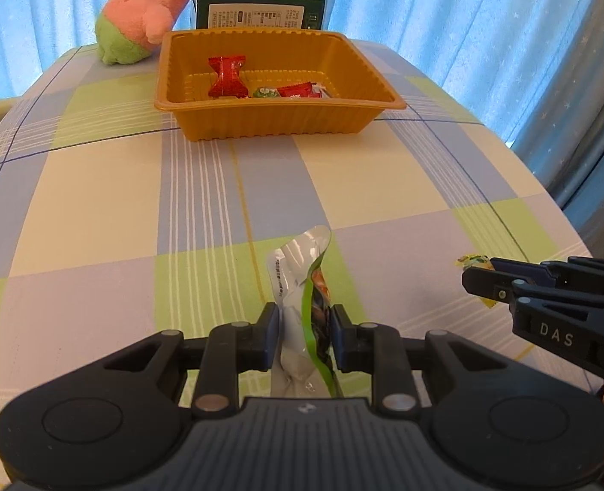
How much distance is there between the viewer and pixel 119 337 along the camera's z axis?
0.615 ft

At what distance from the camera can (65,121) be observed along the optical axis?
312 millimetres

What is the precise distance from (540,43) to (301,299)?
42.56 inches

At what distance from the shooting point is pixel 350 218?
28.9 centimetres

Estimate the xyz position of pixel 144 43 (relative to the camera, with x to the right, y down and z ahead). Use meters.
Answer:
(-0.260, -0.326, 0.399)

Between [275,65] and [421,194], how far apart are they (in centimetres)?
29.2

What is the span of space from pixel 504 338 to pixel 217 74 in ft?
1.569

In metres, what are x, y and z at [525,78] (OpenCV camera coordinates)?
(0.705, -0.519, 0.722)

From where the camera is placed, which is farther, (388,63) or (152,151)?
(388,63)

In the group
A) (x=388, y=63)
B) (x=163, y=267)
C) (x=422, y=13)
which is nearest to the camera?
(x=163, y=267)

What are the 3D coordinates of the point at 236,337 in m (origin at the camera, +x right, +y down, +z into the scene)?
(-0.020, 0.029, 0.096)

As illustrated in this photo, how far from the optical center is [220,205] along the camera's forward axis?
0.273m

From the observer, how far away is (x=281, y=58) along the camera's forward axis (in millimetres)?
423

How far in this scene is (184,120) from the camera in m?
0.282

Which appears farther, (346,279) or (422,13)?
(422,13)

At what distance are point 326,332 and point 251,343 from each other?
0.139 ft

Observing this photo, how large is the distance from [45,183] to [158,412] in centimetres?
32.4

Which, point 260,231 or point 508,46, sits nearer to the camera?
point 260,231

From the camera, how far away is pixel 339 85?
42.5 centimetres

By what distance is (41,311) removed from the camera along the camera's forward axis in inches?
7.10

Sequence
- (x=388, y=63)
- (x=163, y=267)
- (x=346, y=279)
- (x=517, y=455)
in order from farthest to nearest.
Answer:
1. (x=388, y=63)
2. (x=346, y=279)
3. (x=163, y=267)
4. (x=517, y=455)

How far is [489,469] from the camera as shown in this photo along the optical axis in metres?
0.037

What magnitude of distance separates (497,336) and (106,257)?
0.332 m
